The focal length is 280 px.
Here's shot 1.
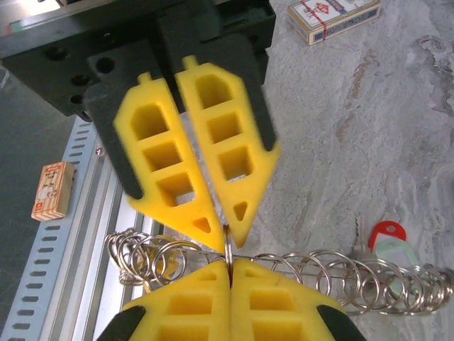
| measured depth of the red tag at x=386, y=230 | 0.208 m |
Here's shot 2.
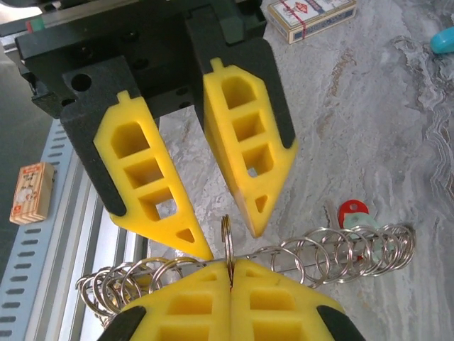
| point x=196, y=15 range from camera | 0.092 m |
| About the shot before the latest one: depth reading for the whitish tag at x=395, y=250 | 0.199 m |
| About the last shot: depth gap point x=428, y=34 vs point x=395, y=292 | 0.104 m |
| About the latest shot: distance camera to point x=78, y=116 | 0.086 m |
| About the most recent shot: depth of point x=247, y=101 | 0.102 m |
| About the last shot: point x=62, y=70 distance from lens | 0.091 m |
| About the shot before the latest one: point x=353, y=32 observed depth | 0.318 m |
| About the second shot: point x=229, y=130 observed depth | 0.096 m |
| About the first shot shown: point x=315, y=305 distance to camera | 0.063 m |
